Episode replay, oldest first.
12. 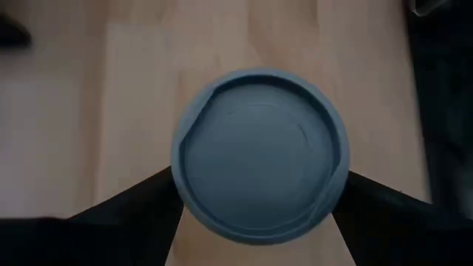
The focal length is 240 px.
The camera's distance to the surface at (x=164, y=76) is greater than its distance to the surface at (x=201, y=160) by 7 cm.
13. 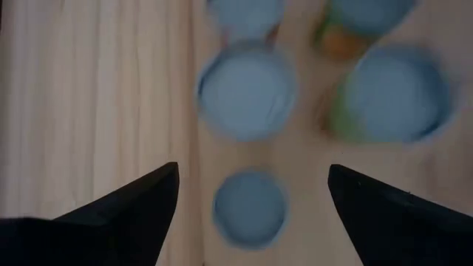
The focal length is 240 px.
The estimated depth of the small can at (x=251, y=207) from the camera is 20 cm.
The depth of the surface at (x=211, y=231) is 22 cm.
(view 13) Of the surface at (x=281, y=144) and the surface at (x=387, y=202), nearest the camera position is the surface at (x=387, y=202).
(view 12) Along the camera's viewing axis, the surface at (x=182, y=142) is 8 cm out.
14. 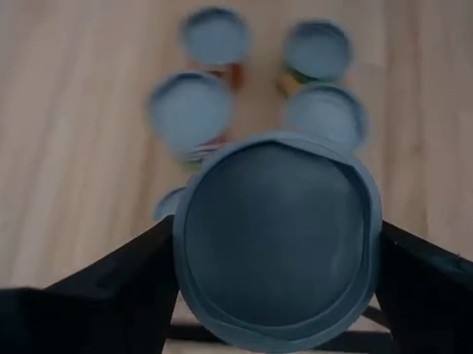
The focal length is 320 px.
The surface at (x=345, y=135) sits 24 cm from the camera.
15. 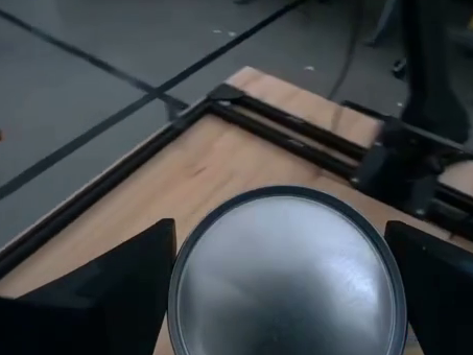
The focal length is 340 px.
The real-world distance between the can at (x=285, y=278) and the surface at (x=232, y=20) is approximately 317 cm.
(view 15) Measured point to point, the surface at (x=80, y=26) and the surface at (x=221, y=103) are 263 cm apart.
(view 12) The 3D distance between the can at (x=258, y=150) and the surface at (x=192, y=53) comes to 10 cm.
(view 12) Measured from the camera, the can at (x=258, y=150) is 8 cm away.
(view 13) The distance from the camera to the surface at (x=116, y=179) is 27 cm.
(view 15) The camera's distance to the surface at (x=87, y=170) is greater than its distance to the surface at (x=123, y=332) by 171 cm.
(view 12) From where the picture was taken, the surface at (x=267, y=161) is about 8 cm away.
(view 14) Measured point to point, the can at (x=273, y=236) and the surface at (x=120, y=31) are 40 cm apart.
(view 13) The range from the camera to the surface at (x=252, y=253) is 22 cm.
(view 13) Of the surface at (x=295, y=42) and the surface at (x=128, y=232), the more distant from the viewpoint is the surface at (x=295, y=42).
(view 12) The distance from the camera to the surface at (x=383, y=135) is 15 cm.
